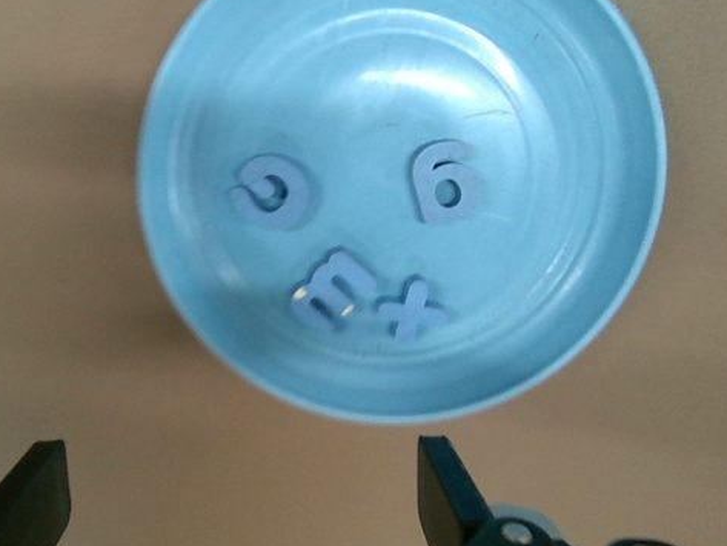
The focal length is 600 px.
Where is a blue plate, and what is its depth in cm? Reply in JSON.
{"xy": [403, 160], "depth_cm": 24.2}
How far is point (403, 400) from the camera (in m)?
0.25
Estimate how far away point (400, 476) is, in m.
0.28
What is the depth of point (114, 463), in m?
0.30
